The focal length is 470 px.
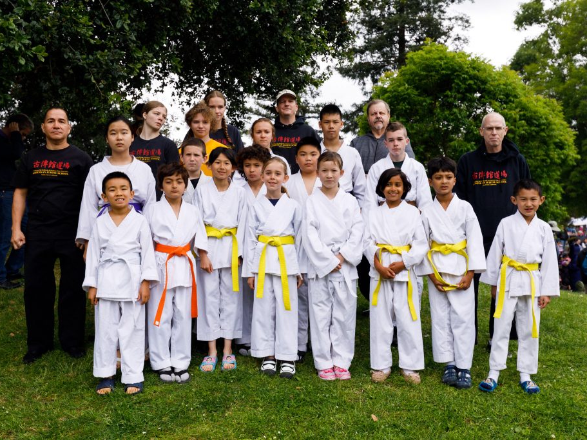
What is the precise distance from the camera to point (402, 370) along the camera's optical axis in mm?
4419

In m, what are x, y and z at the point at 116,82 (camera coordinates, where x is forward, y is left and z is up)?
(6.89, 2.60, 2.02)

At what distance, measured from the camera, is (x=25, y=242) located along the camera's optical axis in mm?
4718

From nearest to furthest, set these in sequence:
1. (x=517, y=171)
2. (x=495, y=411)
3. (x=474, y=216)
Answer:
(x=495, y=411), (x=474, y=216), (x=517, y=171)

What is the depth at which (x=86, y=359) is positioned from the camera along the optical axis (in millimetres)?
4626

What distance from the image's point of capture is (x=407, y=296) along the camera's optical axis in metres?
4.37

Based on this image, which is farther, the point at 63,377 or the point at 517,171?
the point at 517,171

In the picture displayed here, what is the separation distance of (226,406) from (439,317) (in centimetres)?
208

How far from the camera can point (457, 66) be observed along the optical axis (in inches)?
652

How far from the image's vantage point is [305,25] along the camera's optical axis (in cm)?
931

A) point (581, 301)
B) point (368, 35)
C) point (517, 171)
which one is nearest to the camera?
point (517, 171)

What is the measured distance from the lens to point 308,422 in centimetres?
352

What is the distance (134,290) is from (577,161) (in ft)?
79.3

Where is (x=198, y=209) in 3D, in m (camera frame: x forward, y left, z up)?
(4.66, 0.94, 0.11)

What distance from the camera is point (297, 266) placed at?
4.52 m

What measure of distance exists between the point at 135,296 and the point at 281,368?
152 cm

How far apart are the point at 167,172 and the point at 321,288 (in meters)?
1.79

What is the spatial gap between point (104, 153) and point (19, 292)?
13.1m

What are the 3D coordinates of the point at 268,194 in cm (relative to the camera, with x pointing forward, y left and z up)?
(468, 25, 25)

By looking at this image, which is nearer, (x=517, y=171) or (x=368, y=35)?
(x=517, y=171)

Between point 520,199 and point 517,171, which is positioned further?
point 517,171

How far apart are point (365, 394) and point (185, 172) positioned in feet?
8.39

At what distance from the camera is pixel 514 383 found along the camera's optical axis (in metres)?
4.27
